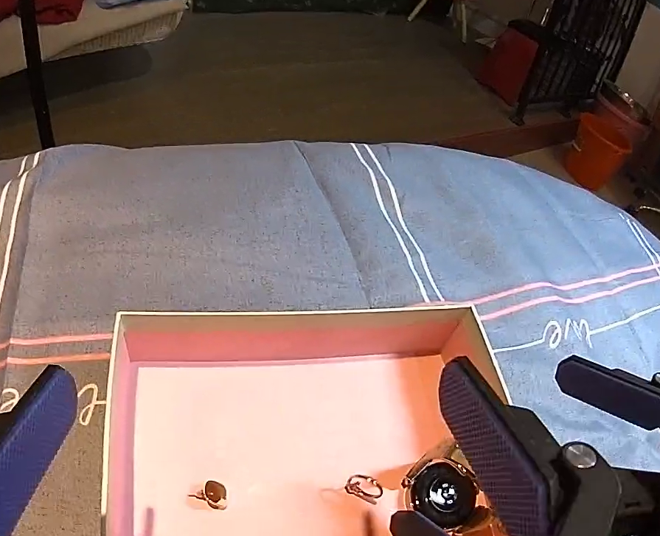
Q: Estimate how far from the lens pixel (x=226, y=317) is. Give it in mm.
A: 221 mm
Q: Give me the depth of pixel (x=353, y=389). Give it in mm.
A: 263 mm
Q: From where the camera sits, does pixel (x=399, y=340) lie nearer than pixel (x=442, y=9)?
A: Yes
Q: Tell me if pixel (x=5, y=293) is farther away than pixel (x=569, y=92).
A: No
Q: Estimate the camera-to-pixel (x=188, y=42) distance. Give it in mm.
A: 1746 mm
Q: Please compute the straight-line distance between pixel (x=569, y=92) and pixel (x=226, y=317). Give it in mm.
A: 2355 mm
